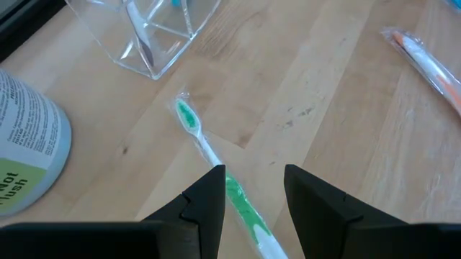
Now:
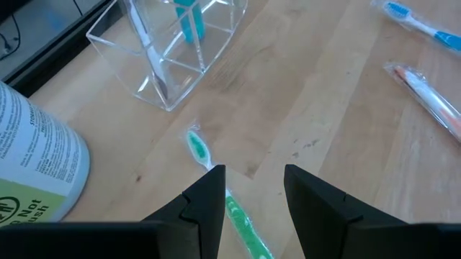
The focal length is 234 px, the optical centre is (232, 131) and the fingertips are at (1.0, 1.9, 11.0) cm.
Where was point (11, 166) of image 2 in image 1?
out of view
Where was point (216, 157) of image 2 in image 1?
[207, 126]
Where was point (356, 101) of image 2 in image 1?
[352, 68]
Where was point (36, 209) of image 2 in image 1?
[13, 183]
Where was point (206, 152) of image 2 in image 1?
[196, 121]
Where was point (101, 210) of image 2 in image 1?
[86, 185]
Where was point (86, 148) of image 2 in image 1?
[66, 119]
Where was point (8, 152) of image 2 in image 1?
out of view
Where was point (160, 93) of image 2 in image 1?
[146, 61]
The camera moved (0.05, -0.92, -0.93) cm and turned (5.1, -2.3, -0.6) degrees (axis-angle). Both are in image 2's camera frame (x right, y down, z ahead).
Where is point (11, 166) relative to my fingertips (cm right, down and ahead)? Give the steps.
Match in image 1: out of view, so can't triangulate
Depth ≈ 14.2 cm
Right of the camera ≈ -13.6 cm
Down from the camera ≈ 2.1 cm
Offset = (right, down, depth) - fingertips = (-13.6, 2.1, 14.2) - (1.0, 1.9, 11.0) = (-14.6, 0.2, 3.2) cm
Is that point where the fingertips would close? no
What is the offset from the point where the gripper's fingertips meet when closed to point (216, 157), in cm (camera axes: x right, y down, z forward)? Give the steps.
Match in image 1: (207, 126)
Lens distortion: small
Corrected for the turn = (207, 126) rotated by (-5.1, 2.3, 0.6) degrees = (216, 147)
Shift in y = 147 - 157 = -10 px
Pixels from centre = 147 - 131 = 16 px
Depth = (focal length · move down - pixels from centre · move ahead) / shift = (234 · (-0.92) - 16 · (-0.93)) / (-10) = (-215.28 - (-14.88)) / (-10) = -200.4 / (-10) = 20.0 cm
Right of the camera = (x - centre x) · depth / focal length = (216 - 232) · 20.0 / 234 = -1.4 cm
Down from the camera = (y - centre y) · depth / focal length = (157 - 131) · 20.0 / 234 = 2.2 cm
Offset = (right, down, depth) - fingertips = (-1.4, 2.2, 20.0) - (1.0, 1.9, 11.0) = (-2.4, 0.3, 9.0) cm
Is that point where the fingertips would close? no
